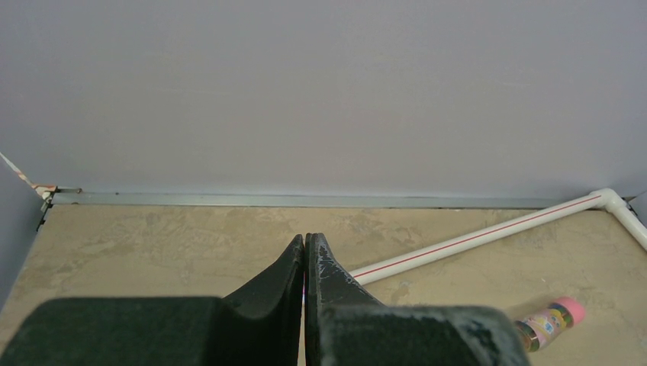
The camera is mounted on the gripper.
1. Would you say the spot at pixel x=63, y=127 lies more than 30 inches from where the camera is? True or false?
False.
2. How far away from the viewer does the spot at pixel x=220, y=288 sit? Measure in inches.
18.7 inches.
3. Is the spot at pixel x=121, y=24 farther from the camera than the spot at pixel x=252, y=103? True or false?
False.
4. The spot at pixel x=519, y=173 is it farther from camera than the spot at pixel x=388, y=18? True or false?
True.
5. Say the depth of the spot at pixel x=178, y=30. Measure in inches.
13.3 inches.
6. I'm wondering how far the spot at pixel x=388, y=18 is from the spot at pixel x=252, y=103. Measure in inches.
7.6 inches.
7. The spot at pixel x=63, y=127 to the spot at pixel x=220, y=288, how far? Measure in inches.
11.9 inches.
